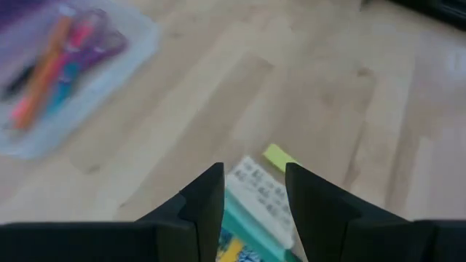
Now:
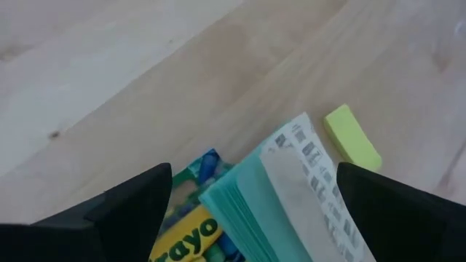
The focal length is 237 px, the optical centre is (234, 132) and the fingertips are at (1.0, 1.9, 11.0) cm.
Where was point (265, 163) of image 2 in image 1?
[233, 191]
